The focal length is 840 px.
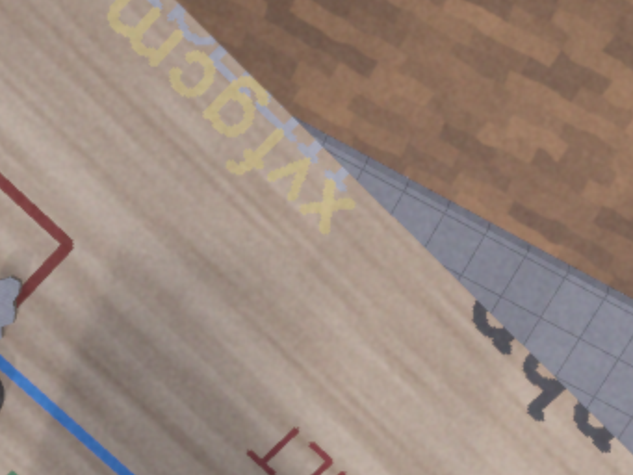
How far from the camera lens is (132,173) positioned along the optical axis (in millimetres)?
217

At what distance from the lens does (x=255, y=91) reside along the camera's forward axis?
0.215 m

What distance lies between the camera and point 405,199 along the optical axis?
8.76 inches

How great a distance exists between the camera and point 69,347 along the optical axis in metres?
0.224

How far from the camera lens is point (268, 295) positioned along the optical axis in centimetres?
22.4

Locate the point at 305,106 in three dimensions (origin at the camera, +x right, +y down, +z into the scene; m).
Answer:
(-0.012, -0.132, 0.856)

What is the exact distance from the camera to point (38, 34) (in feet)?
0.688

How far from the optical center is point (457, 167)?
0.875m

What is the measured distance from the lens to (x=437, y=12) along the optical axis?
84.9 centimetres

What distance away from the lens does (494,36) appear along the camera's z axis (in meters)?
0.856
